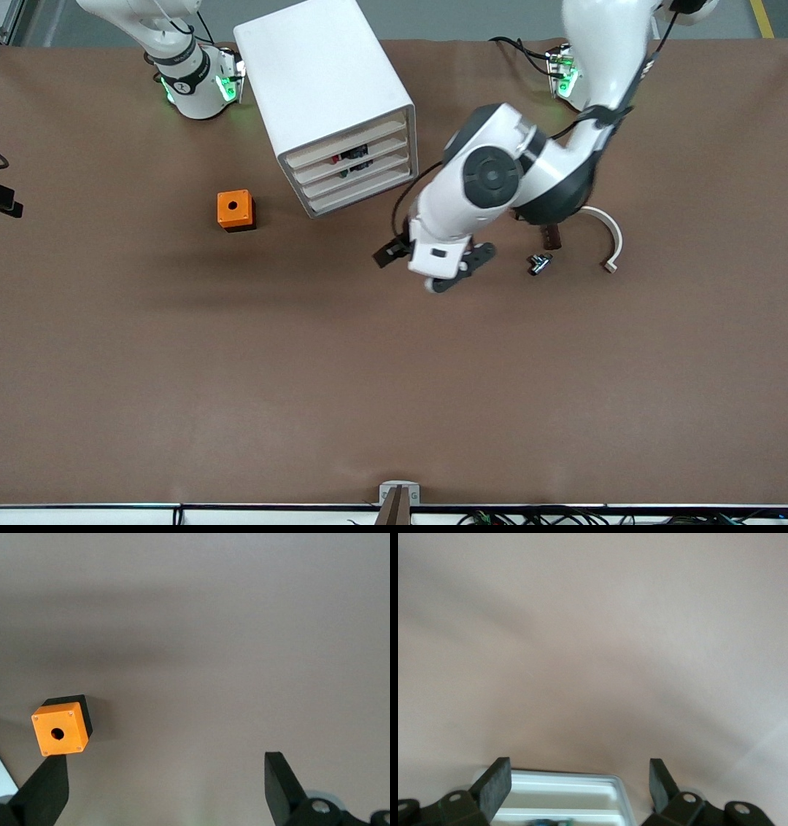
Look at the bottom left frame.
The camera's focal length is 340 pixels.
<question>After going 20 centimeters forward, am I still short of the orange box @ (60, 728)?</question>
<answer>Yes</answer>
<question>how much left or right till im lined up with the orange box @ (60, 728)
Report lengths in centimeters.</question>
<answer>Left 19.6 centimeters</answer>
